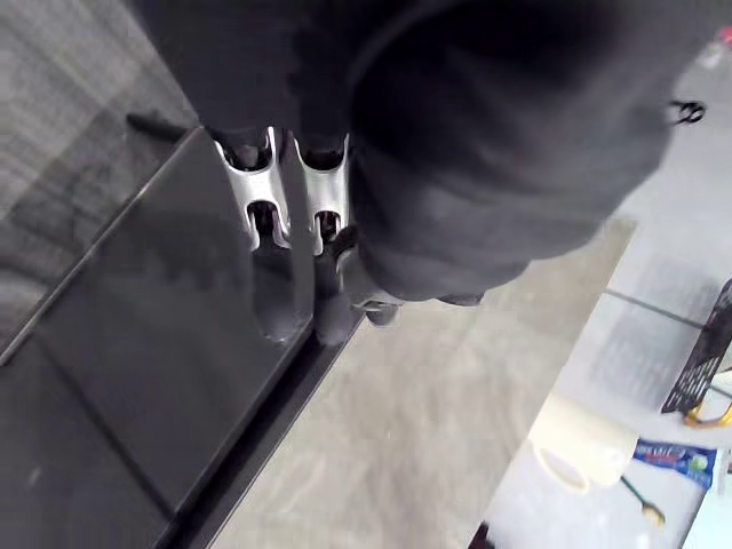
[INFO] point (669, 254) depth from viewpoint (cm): 67.3
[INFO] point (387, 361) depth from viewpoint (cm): 26.5
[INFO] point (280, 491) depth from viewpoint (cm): 25.6
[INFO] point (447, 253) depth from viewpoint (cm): 7.5
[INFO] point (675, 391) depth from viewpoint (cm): 59.3
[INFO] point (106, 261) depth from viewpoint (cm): 41.1
